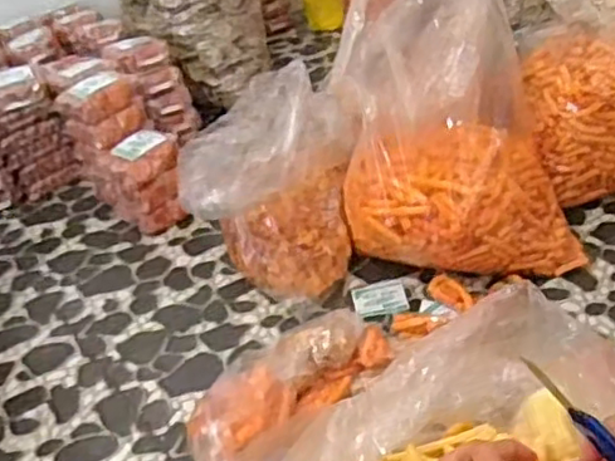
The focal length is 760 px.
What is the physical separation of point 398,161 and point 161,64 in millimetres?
799

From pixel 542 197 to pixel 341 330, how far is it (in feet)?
1.385

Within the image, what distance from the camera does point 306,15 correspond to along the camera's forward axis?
239.6 cm

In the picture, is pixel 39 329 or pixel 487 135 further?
pixel 39 329

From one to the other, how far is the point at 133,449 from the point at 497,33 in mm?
848

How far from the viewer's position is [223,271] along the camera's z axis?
1493 millimetres

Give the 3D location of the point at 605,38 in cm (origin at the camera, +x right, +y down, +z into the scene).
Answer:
(52.4, -34.0, 128.8)

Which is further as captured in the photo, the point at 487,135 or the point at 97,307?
the point at 97,307

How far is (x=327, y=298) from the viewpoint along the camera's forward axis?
1.355 m

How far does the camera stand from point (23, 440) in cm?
123.0

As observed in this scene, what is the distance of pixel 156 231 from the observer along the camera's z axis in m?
1.632

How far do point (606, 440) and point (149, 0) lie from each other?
1704 millimetres

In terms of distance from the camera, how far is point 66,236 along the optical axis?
1700 mm

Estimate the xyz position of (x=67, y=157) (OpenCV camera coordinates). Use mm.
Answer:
(-540, -167, 1870)

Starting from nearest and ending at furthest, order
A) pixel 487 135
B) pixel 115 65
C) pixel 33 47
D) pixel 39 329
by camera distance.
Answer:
pixel 487 135
pixel 39 329
pixel 115 65
pixel 33 47

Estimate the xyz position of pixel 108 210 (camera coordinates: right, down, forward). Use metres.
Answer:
(-0.421, -0.043, 1.747)

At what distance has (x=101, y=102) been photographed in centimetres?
162.8

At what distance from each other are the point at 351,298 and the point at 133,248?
50.9cm

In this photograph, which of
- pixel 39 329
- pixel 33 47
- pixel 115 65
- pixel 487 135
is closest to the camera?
pixel 487 135

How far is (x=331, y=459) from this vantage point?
54.8 cm

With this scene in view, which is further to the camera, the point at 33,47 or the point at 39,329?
the point at 33,47

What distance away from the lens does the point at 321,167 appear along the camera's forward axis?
1.394 metres

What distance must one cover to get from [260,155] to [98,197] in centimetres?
62.3
